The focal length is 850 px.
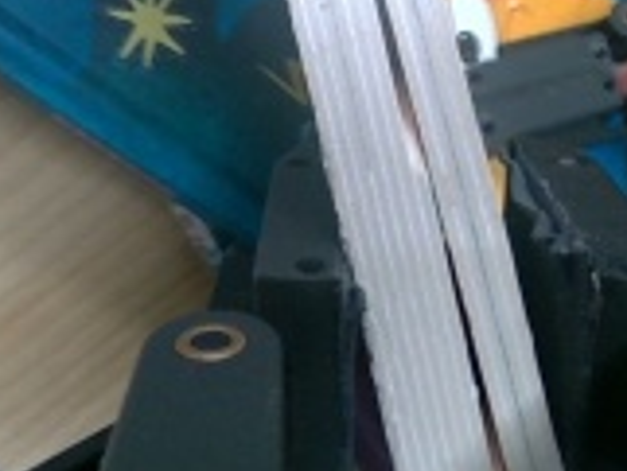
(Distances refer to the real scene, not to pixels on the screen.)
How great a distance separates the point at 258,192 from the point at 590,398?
0.355 feet

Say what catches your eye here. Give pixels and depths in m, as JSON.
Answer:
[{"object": "pale page block", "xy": [406, 177], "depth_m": 0.086}]

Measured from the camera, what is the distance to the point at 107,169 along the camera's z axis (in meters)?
0.19

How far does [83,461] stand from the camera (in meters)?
0.07

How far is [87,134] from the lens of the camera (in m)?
0.17

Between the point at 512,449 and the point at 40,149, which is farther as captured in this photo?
the point at 40,149

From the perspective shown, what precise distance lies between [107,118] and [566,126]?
100mm

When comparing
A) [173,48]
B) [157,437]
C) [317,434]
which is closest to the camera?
[157,437]

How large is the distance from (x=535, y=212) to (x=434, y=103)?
19 mm

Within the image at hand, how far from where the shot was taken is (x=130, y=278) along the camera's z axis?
0.642 ft

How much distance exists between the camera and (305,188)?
0.10 metres

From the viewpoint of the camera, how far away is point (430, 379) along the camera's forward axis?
8.5 cm

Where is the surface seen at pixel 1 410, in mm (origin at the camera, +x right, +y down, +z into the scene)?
(-65, 37, 181)

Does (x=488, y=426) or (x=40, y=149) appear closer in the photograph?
(x=488, y=426)

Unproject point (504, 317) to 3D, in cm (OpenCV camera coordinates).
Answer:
(2.0, 0.8, 8.7)

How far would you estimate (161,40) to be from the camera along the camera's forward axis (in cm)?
17.0

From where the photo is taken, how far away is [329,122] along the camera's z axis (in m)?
0.08
